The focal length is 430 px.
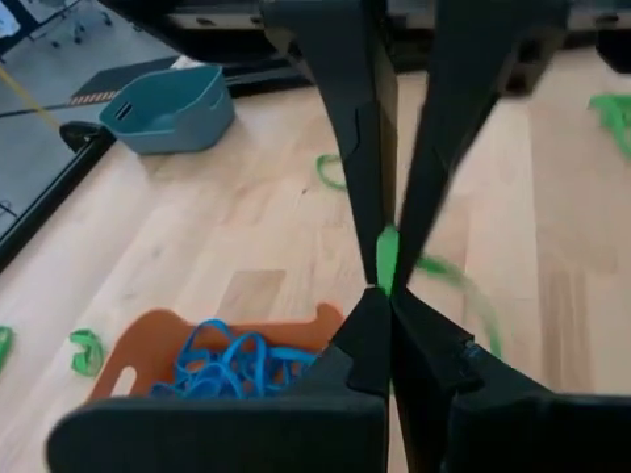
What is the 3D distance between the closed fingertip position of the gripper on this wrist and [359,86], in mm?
60

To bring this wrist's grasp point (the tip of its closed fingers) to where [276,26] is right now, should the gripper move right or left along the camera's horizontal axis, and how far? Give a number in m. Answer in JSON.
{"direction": "left", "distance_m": 0.028}

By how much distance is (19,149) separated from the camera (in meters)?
3.208

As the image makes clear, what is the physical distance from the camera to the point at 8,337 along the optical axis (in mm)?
407

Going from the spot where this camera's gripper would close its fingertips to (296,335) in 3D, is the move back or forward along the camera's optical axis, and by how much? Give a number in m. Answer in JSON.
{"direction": "forward", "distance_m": 0.162}

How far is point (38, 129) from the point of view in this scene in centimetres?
335.3

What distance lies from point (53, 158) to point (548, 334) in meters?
3.292

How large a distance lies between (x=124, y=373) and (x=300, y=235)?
6.60 inches

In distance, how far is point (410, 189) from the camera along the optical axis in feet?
0.370

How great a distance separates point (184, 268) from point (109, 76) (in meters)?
3.816

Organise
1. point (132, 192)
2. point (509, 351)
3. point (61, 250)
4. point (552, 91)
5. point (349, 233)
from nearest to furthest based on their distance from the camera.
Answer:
1. point (509, 351)
2. point (349, 233)
3. point (552, 91)
4. point (61, 250)
5. point (132, 192)

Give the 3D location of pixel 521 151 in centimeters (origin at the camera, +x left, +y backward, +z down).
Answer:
(-17.4, -34.8, -7.2)

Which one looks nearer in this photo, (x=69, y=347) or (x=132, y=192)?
(x=69, y=347)

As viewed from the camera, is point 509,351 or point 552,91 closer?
point 509,351

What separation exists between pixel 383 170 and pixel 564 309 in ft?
0.650

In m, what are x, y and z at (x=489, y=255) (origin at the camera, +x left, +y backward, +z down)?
(-0.123, -0.292, 0.014)

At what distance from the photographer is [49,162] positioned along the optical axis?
2879 mm

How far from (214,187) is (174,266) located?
10.3 centimetres

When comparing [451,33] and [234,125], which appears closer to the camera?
[451,33]

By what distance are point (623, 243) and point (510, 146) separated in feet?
0.422

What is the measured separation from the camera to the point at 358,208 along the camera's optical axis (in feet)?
0.389

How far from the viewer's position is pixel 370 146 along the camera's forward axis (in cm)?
11.5

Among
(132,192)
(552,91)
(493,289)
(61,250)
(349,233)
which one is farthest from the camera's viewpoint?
(132,192)

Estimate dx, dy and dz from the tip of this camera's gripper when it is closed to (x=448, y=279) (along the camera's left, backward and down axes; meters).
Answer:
(-0.075, -0.183, 0.010)

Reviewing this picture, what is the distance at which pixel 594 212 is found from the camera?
28.5cm

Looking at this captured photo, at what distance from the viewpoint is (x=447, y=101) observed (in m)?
0.105

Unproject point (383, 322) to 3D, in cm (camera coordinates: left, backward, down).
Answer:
(-1.3, -8.3, 1.7)
